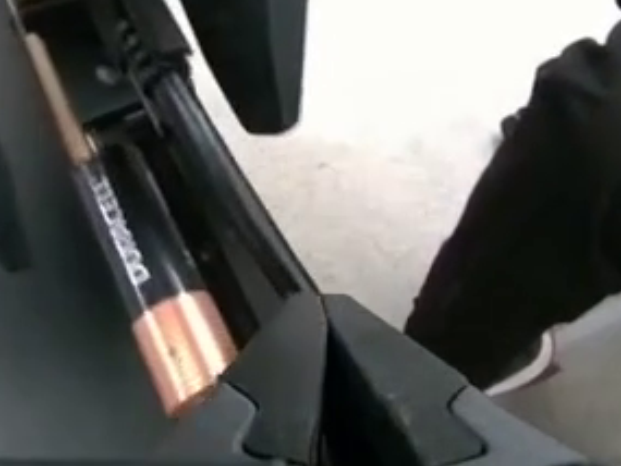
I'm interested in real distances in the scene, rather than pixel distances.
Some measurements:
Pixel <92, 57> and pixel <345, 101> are 40 inches apart.
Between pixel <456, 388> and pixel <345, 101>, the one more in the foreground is pixel <456, 388>.
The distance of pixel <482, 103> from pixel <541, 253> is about 26 inches.
